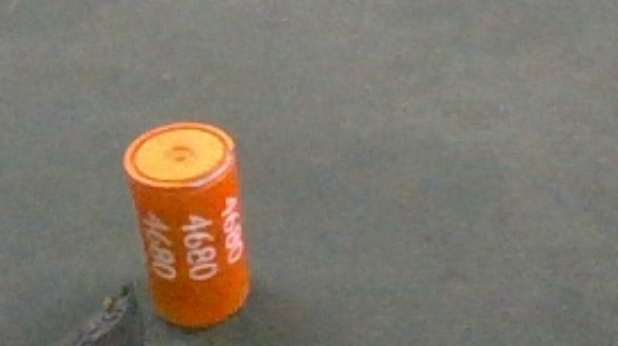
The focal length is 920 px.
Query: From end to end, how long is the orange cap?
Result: about 0.090m
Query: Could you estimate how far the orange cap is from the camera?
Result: about 0.371m
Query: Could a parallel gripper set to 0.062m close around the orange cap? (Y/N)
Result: Y
